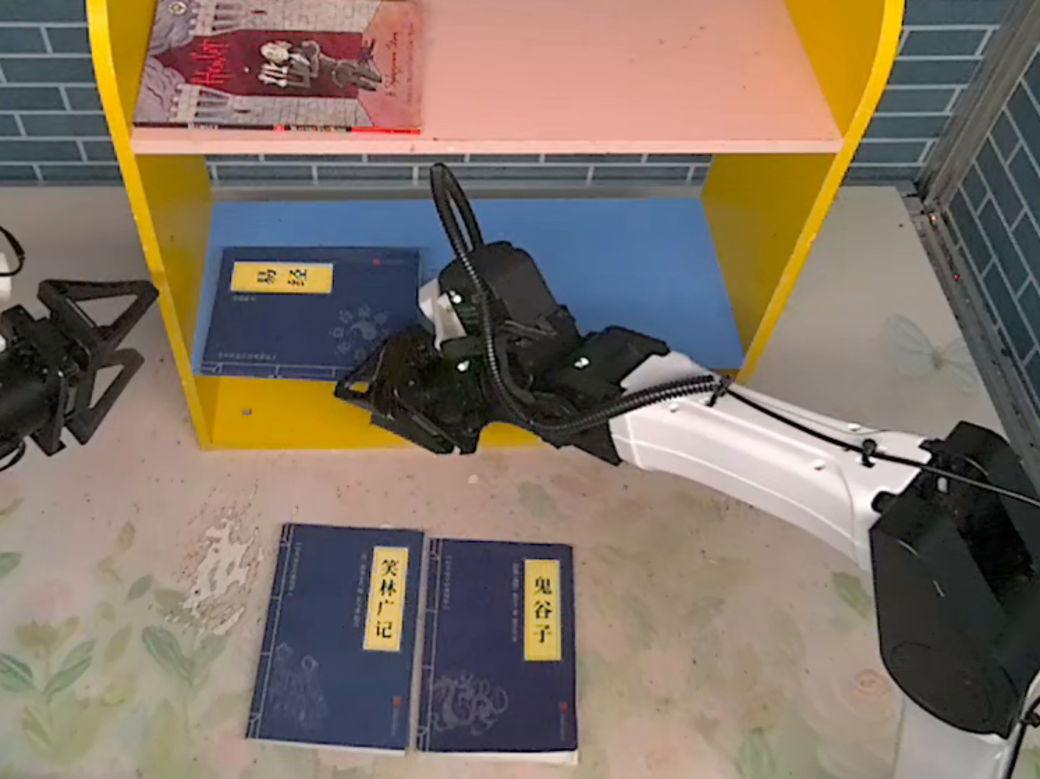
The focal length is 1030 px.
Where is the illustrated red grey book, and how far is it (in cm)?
(288, 64), 74.1 cm
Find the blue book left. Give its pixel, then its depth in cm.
(339, 635), 87.2 cm
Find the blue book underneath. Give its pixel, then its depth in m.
(499, 680), 0.856 m
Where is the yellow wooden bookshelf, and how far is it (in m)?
(281, 135), 0.701 m
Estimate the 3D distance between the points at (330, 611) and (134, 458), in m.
0.261
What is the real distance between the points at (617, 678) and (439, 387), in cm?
31.7
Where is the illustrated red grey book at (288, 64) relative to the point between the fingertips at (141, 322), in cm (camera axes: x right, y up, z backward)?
11.1, 18.7, 1.6
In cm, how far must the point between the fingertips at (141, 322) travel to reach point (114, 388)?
5.4
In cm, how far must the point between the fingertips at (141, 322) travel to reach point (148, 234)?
6.6
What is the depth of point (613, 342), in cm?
67.8
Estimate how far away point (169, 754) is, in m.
0.831
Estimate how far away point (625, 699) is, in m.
0.860
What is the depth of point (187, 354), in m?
0.896
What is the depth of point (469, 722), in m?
0.835
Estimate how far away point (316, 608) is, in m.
0.891
